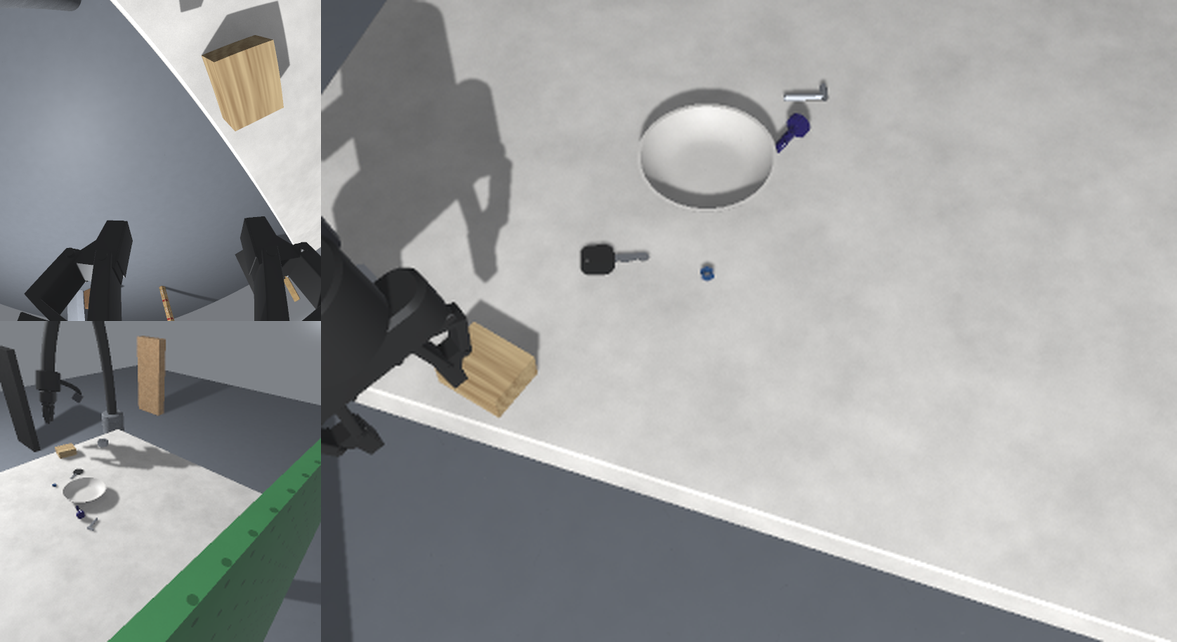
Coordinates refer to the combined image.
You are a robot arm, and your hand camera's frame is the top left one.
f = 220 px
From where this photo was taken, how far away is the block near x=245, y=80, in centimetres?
12.7cm
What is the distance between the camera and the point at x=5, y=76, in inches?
34.5in
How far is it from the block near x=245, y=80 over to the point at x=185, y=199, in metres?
1.576m
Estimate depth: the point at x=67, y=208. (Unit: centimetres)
148.3cm
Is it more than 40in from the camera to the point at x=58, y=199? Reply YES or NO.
YES
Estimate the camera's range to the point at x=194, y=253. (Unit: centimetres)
225.5cm
